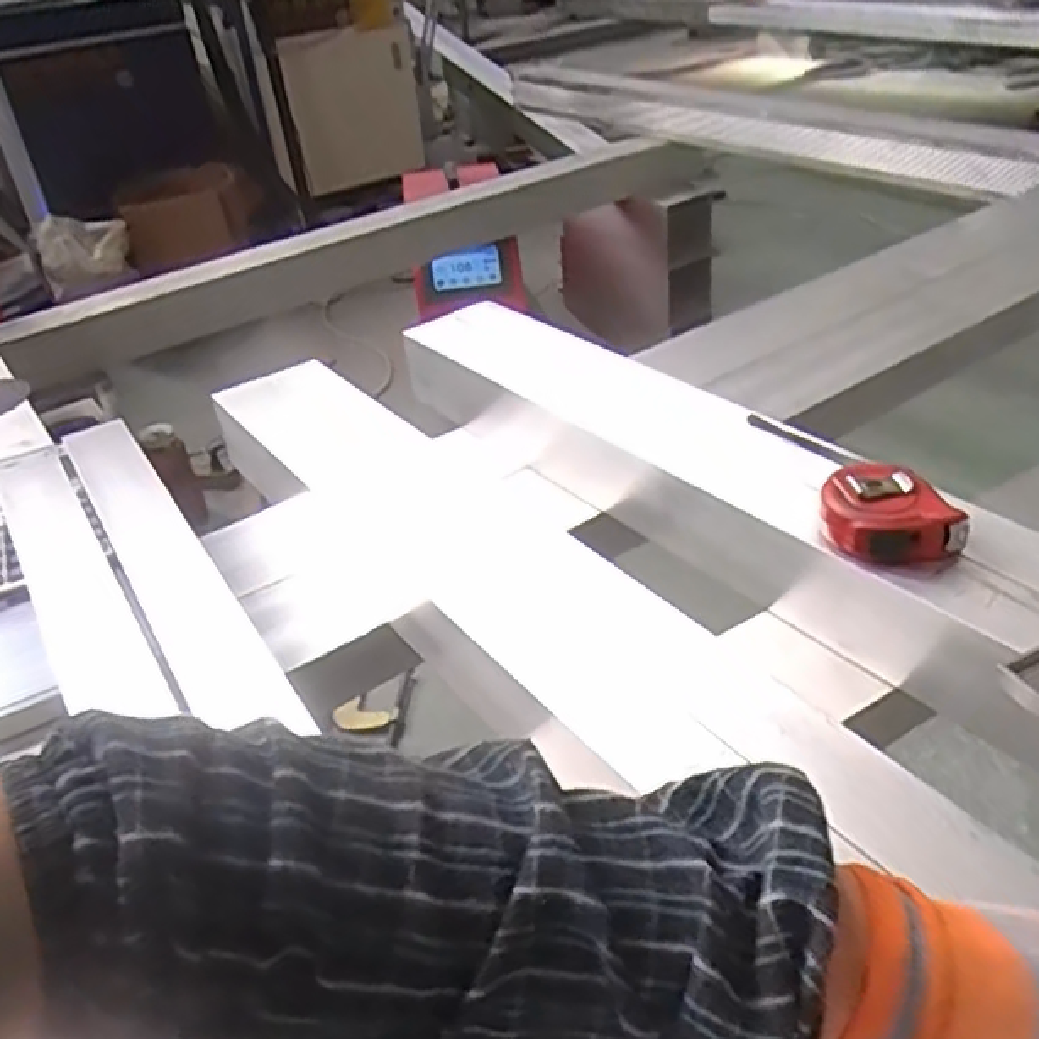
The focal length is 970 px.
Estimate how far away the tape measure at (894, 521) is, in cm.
57.8
